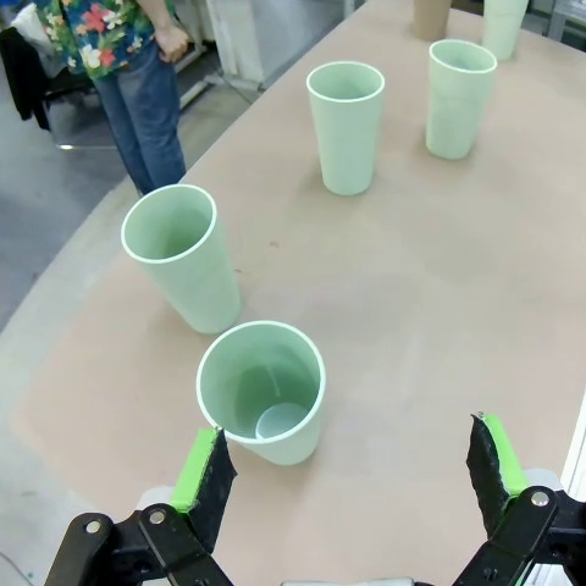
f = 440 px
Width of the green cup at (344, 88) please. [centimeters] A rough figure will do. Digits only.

7

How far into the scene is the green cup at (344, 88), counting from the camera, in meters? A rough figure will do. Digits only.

0.51

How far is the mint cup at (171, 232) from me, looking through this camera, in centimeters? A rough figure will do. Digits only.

42

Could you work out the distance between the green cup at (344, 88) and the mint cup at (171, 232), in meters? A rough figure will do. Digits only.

0.28

